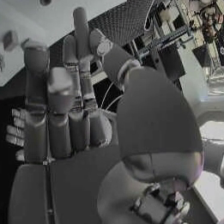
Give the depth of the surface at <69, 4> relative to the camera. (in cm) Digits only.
13.1

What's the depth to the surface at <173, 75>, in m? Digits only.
1.054

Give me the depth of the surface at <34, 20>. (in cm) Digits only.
12.0

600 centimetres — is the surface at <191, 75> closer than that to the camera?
Yes

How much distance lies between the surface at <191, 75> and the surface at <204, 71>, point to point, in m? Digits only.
0.492

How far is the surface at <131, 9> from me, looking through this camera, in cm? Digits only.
25.0

